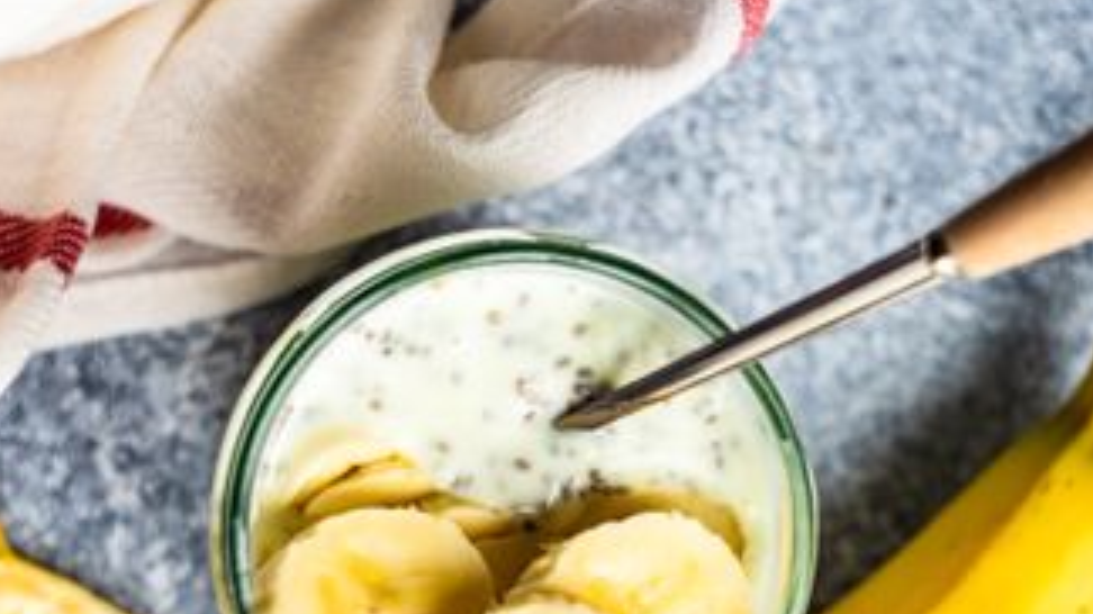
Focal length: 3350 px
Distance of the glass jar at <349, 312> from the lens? About 47.1cm from the camera.
